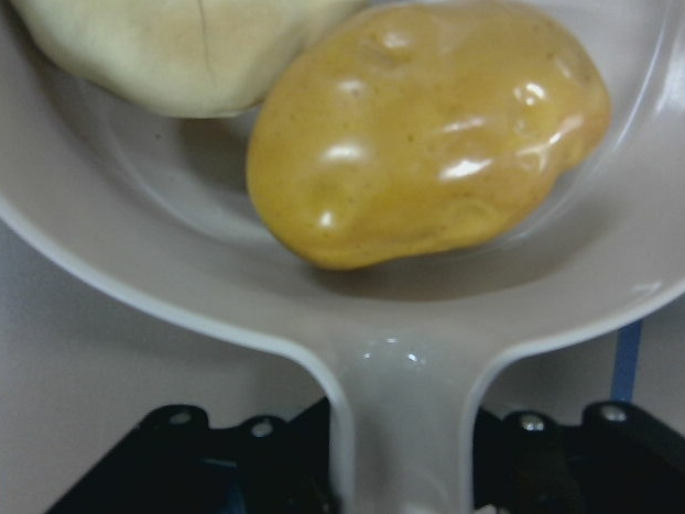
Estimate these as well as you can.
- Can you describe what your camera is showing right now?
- A pale, rounded ladle or bowl with a handle fills most of the view, and it holds a shiny yellow-brown potato-like item and a smooth cream-coloured one. Dark gripper parts flank the handle at the bottom. Behind it is a light grey surface with a blue stripe on the right.
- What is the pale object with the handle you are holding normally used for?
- It is normally used for scooping or holding food.
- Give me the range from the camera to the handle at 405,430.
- Roughly 0.102 m.
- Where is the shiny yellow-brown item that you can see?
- In the pale scoop, next to the cream-coloured item
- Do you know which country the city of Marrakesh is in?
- Morocco
